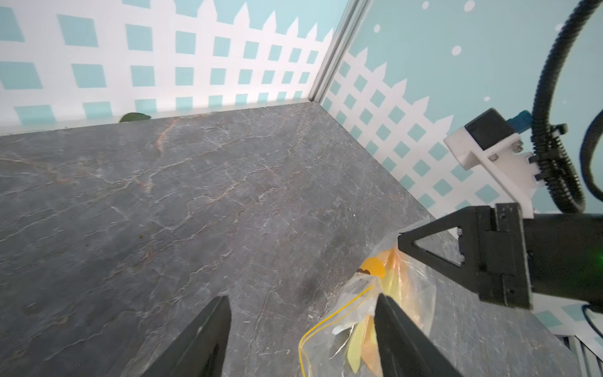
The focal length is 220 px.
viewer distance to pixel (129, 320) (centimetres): 19.1
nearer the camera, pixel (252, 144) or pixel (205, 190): pixel (205, 190)
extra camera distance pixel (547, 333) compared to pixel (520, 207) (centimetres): 23.4
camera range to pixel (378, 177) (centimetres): 49.5
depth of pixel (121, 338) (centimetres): 18.2
